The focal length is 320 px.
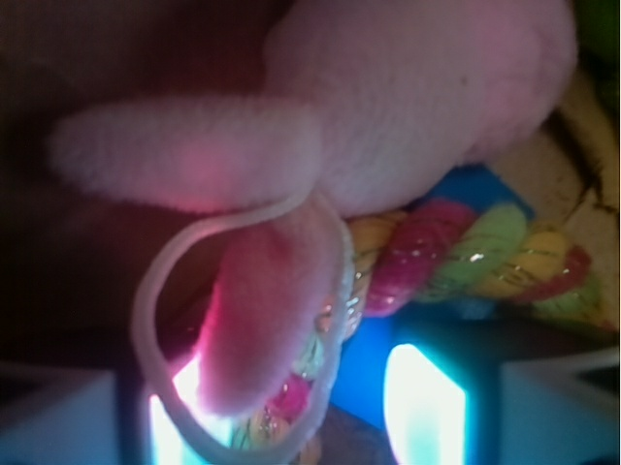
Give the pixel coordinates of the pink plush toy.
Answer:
(408, 106)

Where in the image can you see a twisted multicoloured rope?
(467, 258)

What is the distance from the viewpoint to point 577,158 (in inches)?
3.32
